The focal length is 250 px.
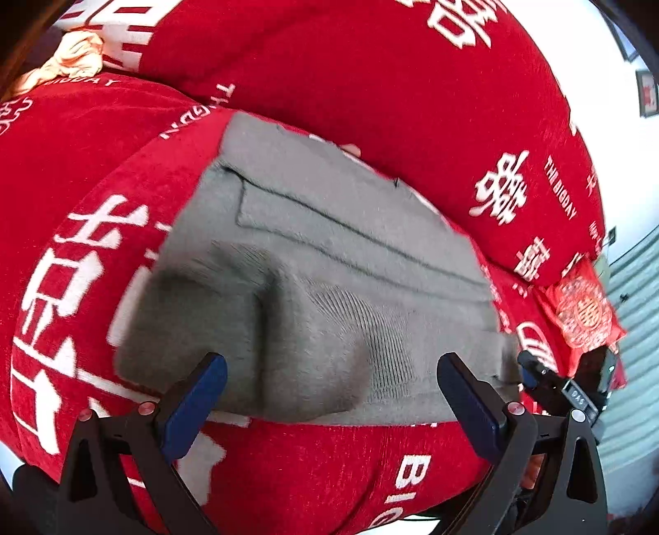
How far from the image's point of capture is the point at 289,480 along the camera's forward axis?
122mm

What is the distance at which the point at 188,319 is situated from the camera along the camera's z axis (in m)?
0.131

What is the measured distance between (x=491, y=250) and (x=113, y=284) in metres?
0.728

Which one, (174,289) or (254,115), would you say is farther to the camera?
(254,115)

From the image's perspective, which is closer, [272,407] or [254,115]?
[272,407]

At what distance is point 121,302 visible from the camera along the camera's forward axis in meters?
0.117

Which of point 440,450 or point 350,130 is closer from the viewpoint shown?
point 440,450

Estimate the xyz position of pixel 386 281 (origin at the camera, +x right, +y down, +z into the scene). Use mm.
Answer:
(54, 0, 246)

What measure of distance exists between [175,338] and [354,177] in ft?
0.986

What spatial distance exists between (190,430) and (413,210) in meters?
0.397

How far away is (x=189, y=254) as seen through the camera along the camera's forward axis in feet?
0.487

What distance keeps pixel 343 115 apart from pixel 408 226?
0.667ft

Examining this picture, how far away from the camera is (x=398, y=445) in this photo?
0.170m

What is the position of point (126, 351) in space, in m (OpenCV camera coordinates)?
(-0.116, 0.040, 0.105)

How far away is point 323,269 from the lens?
20.8 cm

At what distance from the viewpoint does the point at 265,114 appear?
34.0cm

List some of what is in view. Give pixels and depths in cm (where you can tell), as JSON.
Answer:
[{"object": "small red embroidered cushion", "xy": [580, 312]}, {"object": "small grey knit garment", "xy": [313, 263], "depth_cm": 20.5}]

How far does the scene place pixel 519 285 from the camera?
2.154 feet
